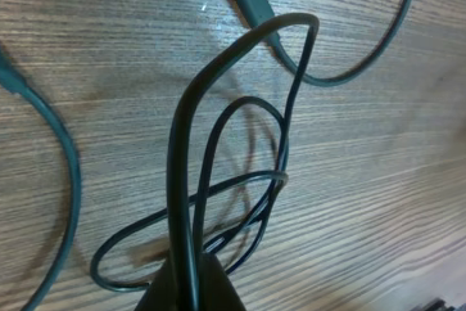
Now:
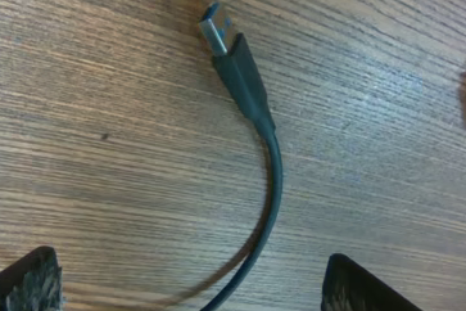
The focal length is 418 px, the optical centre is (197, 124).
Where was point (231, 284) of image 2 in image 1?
[61, 252]
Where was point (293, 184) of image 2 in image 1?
[86, 132]
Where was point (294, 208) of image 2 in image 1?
[100, 155]
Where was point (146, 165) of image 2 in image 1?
out of view
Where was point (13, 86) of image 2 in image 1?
out of view
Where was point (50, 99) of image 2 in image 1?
out of view
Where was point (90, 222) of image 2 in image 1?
out of view
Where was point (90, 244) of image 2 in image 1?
out of view
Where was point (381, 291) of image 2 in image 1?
on the gripper
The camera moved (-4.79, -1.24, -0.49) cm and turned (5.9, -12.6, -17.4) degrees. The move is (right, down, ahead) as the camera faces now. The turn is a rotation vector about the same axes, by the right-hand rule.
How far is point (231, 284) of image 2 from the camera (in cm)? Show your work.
In image 1: (61, 252)
Lens distortion: small
Without the rotation = (61, 252) rotated by (-5.9, 12.6, 17.4) degrees = (116, 259)
Parallax in x = 116 - 231 = -115 px
Pixels from centre = 116 - 197 = -81 px
Depth = (focal length * move right - pixels from centre * move ahead) / parallax = (418 * (-4.79) - (-81) * (-0.49)) / (-115) = (-2002.22 - 39.69) / (-115) = -2041.91 / (-115) = 17.8 cm
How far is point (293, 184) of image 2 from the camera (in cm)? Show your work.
In image 1: (86, 132)
Lens distortion: small
Without the rotation = (86, 132) rotated by (-5.9, 12.6, 17.4) degrees = (175, 155)
Parallax in x = 175 - 293 = -118 px
Pixels from centre = 175 - 197 = -22 px
Depth = (focal length * move right - pixels from centre * move ahead) / parallax = (418 * (-4.79) - (-22) * (-0.49)) / (-118) = (-2002.22 - 10.78) / (-118) = -2013 / (-118) = 17.1 cm
